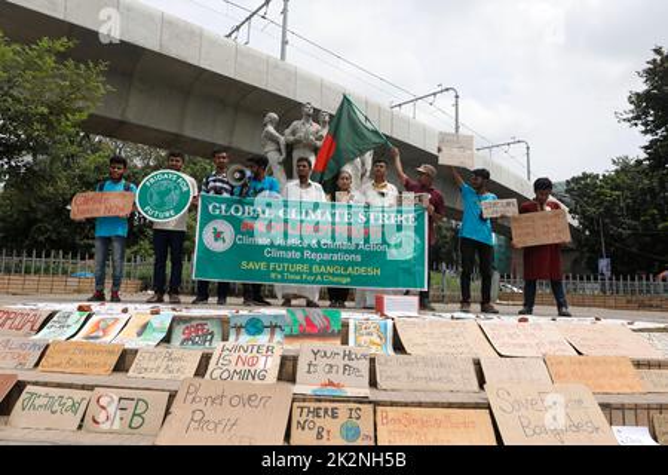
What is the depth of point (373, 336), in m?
4.010
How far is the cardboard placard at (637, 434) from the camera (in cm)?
291.6
